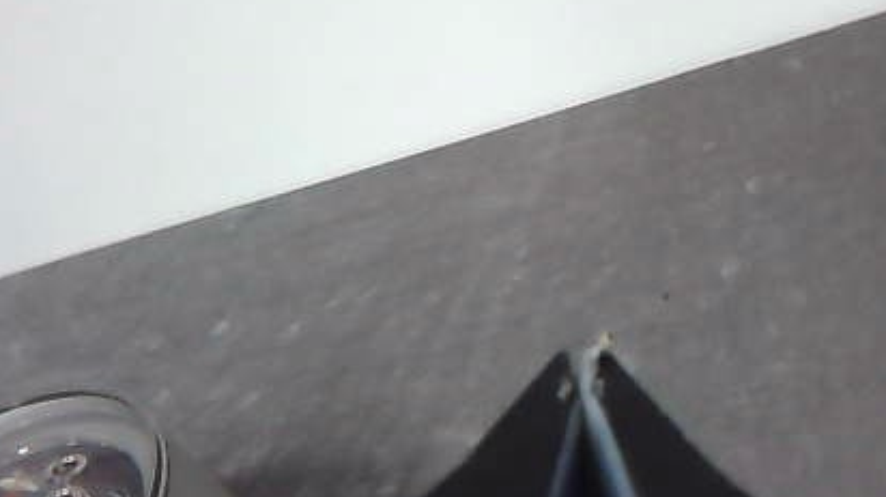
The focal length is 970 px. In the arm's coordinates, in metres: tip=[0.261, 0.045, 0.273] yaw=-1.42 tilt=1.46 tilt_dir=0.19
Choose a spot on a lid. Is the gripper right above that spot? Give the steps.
Lid: at (18, 491)
Spot straight below the gripper: below the image
Error right in the image ≈ -0.331 m
Error up in the image ≈ 0.232 m
Image right, in the arm's axes = (cos(yaw), sin(yaw)) = (cos(-1.42), sin(-1.42)) = (0.150, -0.989)
Image up, in the arm's axes = (-sin(yaw), cos(yaw)) = (0.989, 0.150)
Move = error right × image right + error up × image up = -0.331 × (0.150, -0.989) + 0.232 × (0.989, 0.150) = (0.180, 0.362) m
New position = tip + move = (0.261, 0.045) + (0.180, 0.362) = (0.441, 0.407) m
Length of the move = √(0.180² + 0.362²) = 0.404 m
Lined up (within 0.02 m)? 0.404 ≥ 0.02, so no
